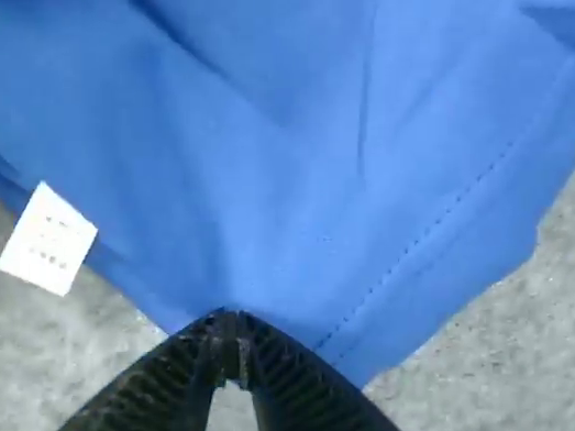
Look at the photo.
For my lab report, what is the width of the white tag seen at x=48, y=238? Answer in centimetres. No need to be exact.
2
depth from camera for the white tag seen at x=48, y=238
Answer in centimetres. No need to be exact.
13
